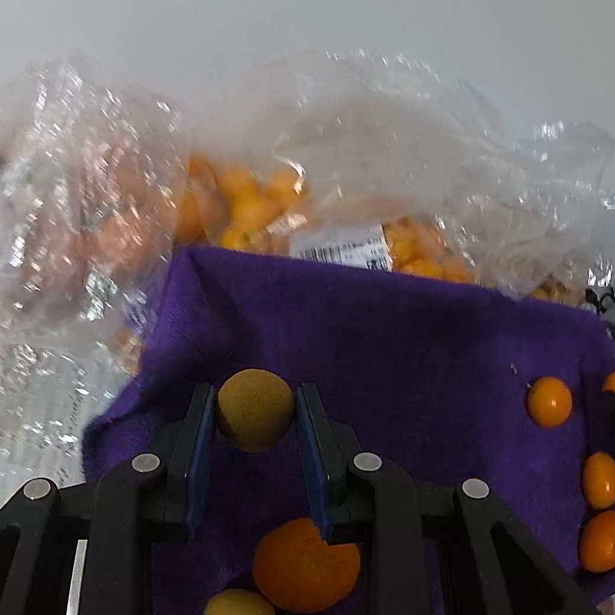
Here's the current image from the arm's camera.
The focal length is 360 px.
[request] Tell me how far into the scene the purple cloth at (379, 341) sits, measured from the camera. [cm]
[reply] 18.9 cm
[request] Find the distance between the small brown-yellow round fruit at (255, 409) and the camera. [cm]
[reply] 10.8 cm
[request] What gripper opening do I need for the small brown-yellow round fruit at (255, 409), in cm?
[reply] 2.5 cm
